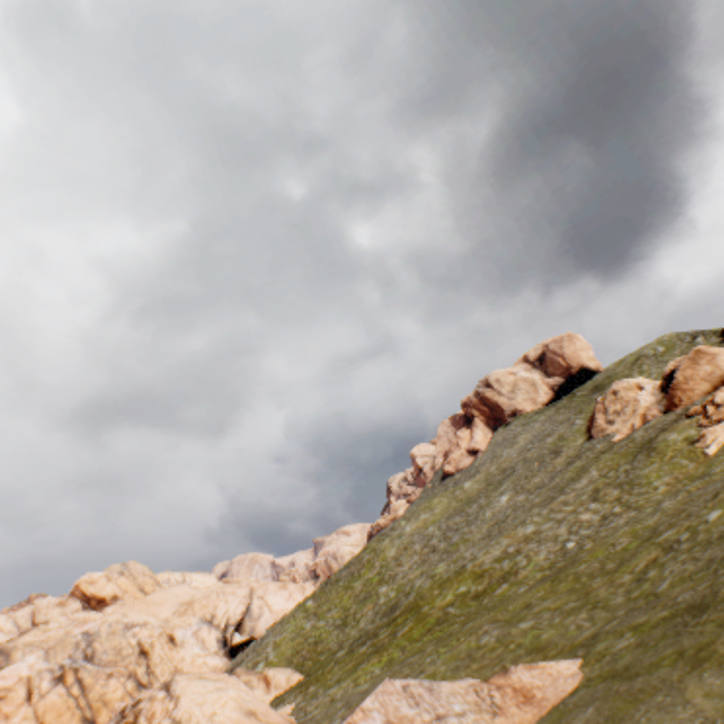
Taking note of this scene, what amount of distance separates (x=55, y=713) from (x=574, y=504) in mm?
57078

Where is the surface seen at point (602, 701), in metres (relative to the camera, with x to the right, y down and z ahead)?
(5.52, 7.91, 15.48)

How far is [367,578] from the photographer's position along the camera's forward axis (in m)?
81.0

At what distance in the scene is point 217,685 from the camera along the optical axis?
1421 inches

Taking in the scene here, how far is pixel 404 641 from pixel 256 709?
47.8 ft

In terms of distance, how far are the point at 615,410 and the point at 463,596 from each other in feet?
134

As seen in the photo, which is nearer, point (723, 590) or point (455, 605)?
point (723, 590)

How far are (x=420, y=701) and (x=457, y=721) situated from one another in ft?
3.42

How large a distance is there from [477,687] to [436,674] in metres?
11.8

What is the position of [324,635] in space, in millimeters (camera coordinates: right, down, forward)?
(-4534, 30842, 72311)

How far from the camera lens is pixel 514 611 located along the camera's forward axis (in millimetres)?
33318

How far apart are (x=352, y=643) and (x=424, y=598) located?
11.0m

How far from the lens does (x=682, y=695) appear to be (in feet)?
42.0

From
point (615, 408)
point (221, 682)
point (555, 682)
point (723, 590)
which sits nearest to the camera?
point (723, 590)

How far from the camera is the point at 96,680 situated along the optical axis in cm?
6859

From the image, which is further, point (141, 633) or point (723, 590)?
point (141, 633)

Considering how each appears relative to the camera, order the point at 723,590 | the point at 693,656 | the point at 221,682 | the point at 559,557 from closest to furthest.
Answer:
1. the point at 693,656
2. the point at 723,590
3. the point at 221,682
4. the point at 559,557

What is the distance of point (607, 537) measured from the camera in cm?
4258

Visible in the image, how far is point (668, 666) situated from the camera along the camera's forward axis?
49.0ft

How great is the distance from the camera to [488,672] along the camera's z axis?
2702cm

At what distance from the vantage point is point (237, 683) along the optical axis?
36.5 m

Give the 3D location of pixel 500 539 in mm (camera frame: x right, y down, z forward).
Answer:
(12505, 16373, 59745)

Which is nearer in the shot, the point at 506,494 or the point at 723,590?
the point at 723,590
